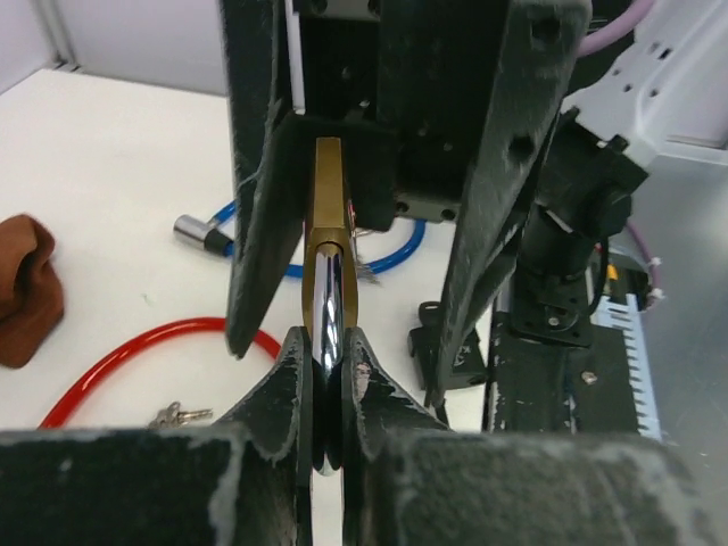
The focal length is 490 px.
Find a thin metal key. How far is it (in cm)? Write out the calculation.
Pixel: (174, 412)
Endpoints: (157, 415), (212, 415)
Span in the image = 212 − 157 = 55 px
Actual span ≈ 4.0 cm
Depth = focal length × actual span / span in the image = 490 × 4.0 / 55 = 35.6 cm
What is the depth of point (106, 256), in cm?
48.4
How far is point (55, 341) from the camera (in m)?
0.414
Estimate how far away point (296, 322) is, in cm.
43.7
